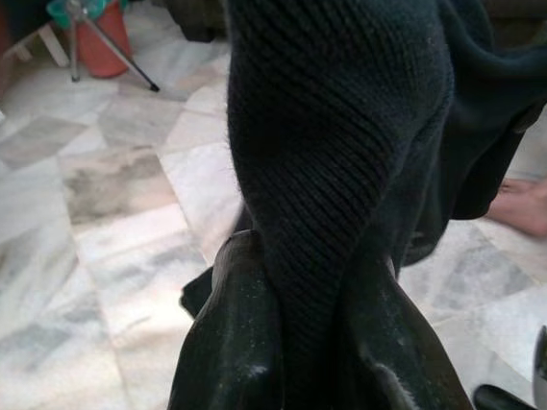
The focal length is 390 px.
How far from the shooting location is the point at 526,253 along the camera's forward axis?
88.8cm

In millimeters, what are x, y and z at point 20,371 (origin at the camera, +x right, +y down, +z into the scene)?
(-558, 368, 857)

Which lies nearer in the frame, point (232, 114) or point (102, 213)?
point (232, 114)

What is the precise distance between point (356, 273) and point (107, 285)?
1.01m

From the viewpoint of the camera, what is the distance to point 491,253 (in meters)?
0.90

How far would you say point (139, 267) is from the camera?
0.98 m

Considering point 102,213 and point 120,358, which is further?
point 102,213

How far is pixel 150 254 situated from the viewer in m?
1.00

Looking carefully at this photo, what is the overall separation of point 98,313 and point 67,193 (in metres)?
0.44

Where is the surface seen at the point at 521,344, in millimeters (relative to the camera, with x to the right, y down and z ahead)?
(500, 281, 760)

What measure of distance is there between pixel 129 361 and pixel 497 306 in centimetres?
80.5

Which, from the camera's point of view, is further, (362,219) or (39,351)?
(39,351)

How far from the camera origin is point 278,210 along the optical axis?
60mm

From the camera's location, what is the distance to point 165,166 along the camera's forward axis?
47.33 inches

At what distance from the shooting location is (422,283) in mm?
880

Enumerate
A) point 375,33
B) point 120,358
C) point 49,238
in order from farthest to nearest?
point 49,238
point 120,358
point 375,33

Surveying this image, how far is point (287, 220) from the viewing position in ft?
0.20

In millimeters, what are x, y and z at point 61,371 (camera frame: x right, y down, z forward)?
(-464, 363, 845)

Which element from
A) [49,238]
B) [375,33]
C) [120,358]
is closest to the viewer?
[375,33]

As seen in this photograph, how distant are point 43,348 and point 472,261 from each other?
100.8 centimetres

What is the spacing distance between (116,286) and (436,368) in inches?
39.61

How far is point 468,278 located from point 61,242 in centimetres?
104.6

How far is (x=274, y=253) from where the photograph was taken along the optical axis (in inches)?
2.45
